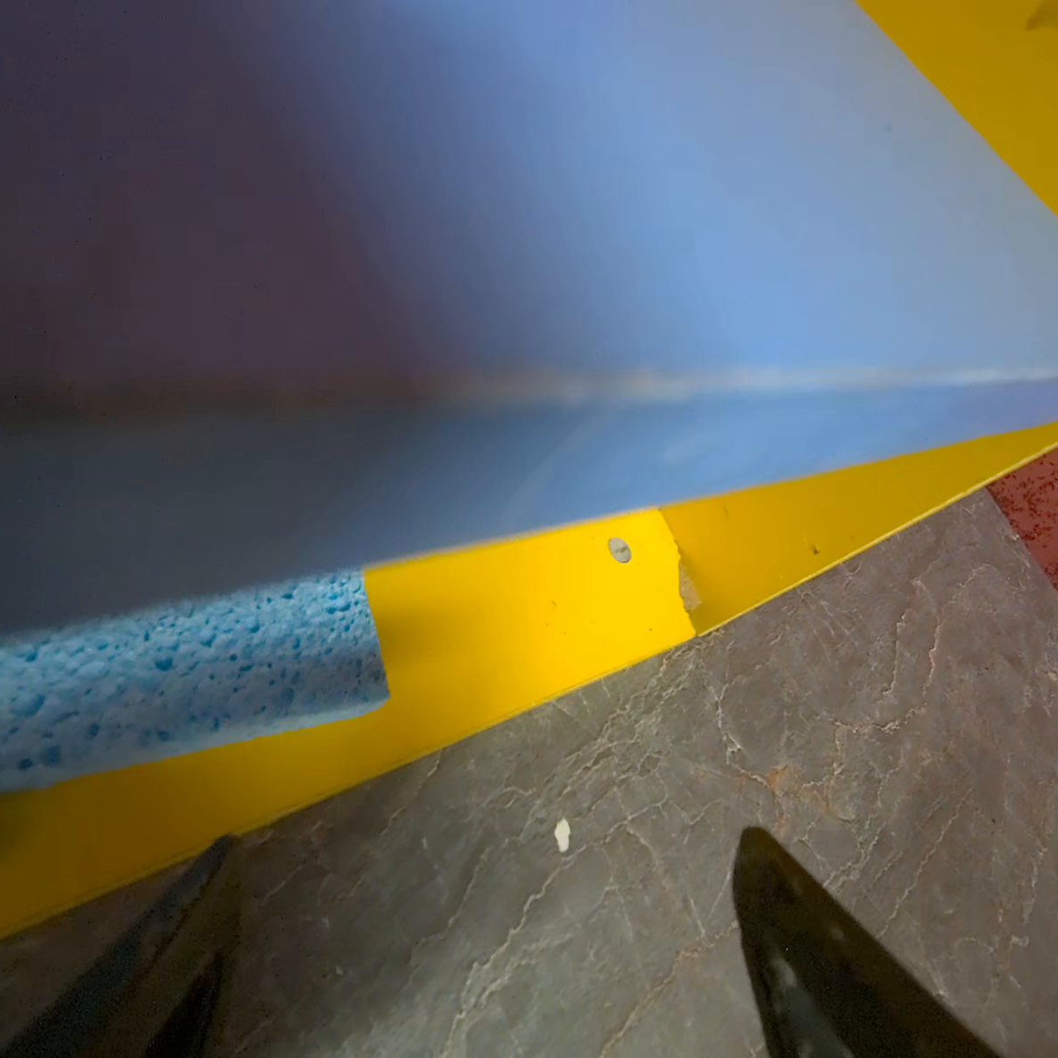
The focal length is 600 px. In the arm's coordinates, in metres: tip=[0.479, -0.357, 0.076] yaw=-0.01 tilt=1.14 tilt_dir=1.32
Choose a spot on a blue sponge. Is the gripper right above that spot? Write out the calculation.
Blue sponge: at (200, 674)
Going straight down, the gripper lands at: (374, 896)
Gap right in the picture ≈ -0.049 m
Gap up in the picture ≈ 0.034 m
Picture right, in the arm's axes = (cos(yaw), sin(yaw)) = (cos(-0.01), sin(-0.01)) = (1.000, -0.010)
Picture up, in the arm's axes = (-sin(yaw), cos(yaw)) = (0.010, 1.000)
Move = gap right · picture right + gap up · picture up = -0.049 · (1.000, -0.010) + 0.034 · (0.010, 1.000) = (-0.049, 0.034) m
Goal = tip + move = (0.479, -0.357) + (-0.049, 0.034) = (0.430, -0.323) m
Distance to move = √((-0.049)² + 0.034²) = 0.060 m
Lined up (within 0.02 m)? 0.060 ≥ 0.02, so no
